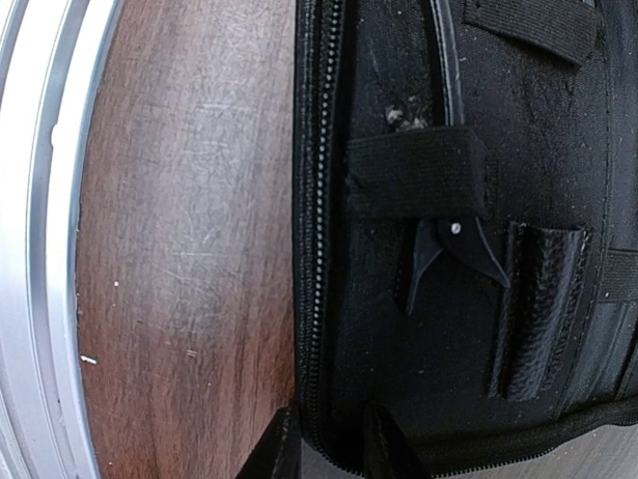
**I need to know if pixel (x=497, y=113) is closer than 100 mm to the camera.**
Yes

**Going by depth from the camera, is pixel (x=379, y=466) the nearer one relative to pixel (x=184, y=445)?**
Yes

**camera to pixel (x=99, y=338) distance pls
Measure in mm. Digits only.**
94

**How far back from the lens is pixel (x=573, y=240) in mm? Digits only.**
77

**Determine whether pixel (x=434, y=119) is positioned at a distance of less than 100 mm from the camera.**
Yes

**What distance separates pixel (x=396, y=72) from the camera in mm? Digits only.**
73

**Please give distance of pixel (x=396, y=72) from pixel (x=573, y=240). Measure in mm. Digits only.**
63

